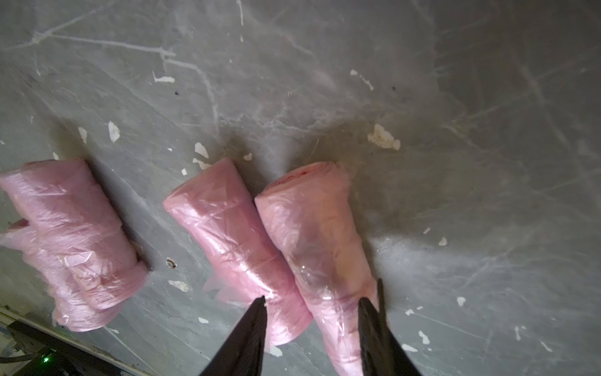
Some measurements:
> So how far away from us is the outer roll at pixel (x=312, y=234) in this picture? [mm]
93 mm
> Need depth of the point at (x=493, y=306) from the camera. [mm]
115 mm
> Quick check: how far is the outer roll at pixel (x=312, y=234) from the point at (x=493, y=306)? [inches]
4.3 in
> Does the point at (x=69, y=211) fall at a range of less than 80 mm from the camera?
No
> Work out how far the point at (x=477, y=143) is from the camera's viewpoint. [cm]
9.1 cm
